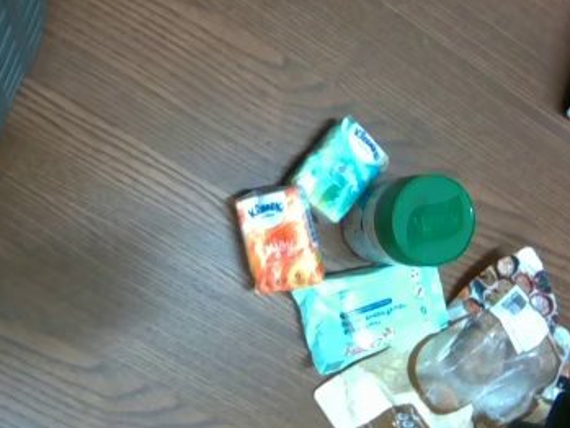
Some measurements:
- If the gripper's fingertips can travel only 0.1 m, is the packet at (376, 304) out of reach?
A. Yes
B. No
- A
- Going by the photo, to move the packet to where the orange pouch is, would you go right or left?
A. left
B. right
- A
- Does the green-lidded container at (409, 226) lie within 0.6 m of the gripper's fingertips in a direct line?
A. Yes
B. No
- A
